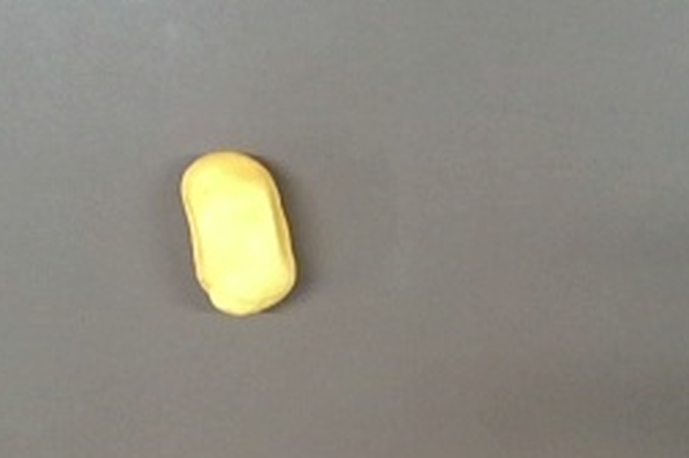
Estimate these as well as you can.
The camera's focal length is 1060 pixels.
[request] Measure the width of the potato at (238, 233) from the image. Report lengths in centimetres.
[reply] 5.5 cm.
